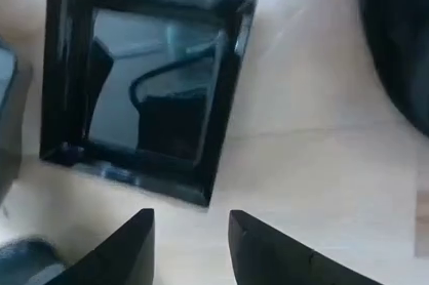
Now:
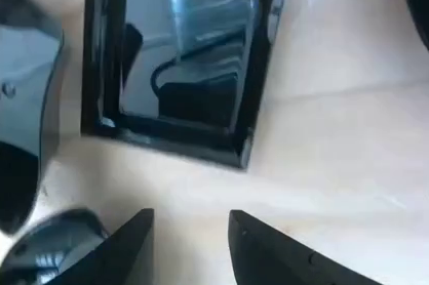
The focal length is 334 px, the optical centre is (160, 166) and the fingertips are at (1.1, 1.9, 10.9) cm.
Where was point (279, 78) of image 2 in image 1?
[243, 114]
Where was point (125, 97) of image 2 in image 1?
[90, 122]
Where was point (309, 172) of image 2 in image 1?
[271, 213]
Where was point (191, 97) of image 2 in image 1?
[160, 125]
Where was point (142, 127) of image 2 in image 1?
[103, 158]
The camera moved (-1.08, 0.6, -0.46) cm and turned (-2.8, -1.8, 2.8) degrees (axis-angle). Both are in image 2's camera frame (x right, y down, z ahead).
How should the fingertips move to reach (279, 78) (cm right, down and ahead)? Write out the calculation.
Match in image 1: (243, 114)
Lens distortion: small
Without the rotation = (243, 114) rotated by (2.8, 1.8, -2.8) degrees = (252, 92)
Parallax in x = 252 - 279 = -27 px
Pixels from centre = 252 - 160 = 92 px
Depth = (focal length * move right - pixels from centre * move ahead) / parallax = (334 * (-1.08) - 92 * (-0.46)) / (-27) = (-360.72 - (-42.32)) / (-27) = -318.4 / (-27) = 11.8 cm
Right of the camera = (x - centre x) * depth / focal length = (279 - 160) * 11.8 / 334 = 4.2 cm
Down from the camera = (y - centre y) * depth / focal length = (78 - 166) * 11.8 / 334 = -3.1 cm
From the fingertips = (right, down, depth) - fingertips = (4.2, -3.1, 11.8) - (1.1, 1.9, 10.9) = (3.1, -5.0, 0.9) cm
If I closed now, would that point be between the fingertips? no
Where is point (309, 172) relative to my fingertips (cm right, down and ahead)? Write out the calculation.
Match in image 1: (271, 213)
Lens distortion: small
Without the rotation = (271, 213) rotated by (2.8, 1.8, -2.8) degrees = (284, 191)
Parallax in x = 284 - 309 = -25 px
Pixels from centre = 284 - 160 = 124 px
Depth = (focal length * move right - pixels from centre * move ahead) / parallax = (334 * (-1.08) - 124 * (-0.46)) / (-25) = (-360.72 - (-57.04)) / (-25) = -303.68 / (-25) = 12.1 cm
Right of the camera = (x - centre x) * depth / focal length = (309 - 160) * 12.1 / 334 = 5.4 cm
Down from the camera = (y - centre y) * depth / focal length = (172 - 166) * 12.1 / 334 = 0.2 cm
From the fingertips = (right, down, depth) - fingertips = (5.4, 0.2, 12.1) - (1.1, 1.9, 10.9) = (4.3, -1.7, 1.2) cm
If I closed now, would that point be between the fingertips? no
